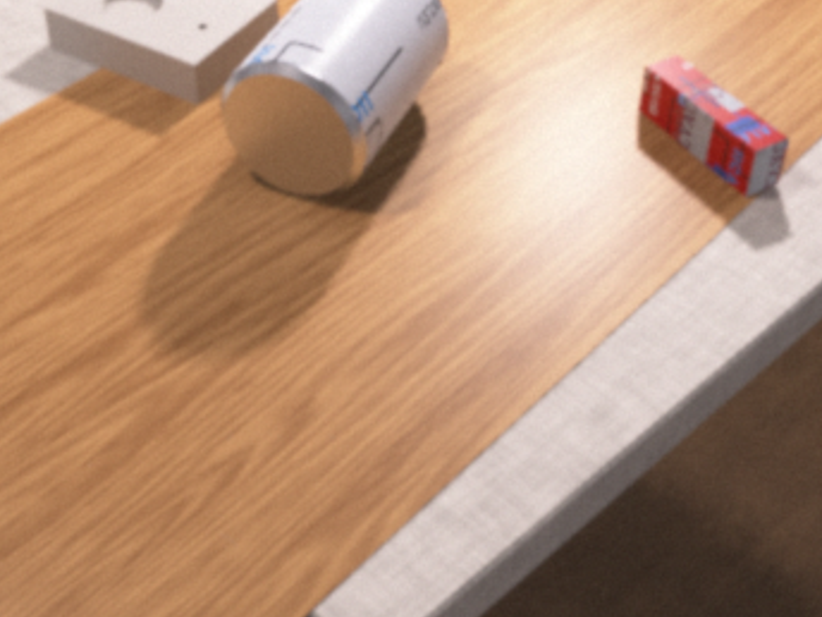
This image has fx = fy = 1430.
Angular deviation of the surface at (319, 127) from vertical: 0 deg
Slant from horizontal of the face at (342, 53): 25 deg
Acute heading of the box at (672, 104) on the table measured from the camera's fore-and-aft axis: 33 deg
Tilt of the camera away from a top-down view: 46 deg
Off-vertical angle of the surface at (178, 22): 90 deg
